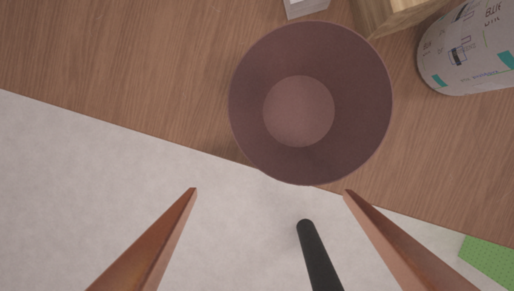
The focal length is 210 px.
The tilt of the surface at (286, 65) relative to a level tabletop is 64°.
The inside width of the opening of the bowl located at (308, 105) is 0.117 meters.
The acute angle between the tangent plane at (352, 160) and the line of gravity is 21°.
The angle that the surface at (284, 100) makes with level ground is 0°.
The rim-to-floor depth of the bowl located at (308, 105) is 0.053 meters.
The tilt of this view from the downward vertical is 6°.
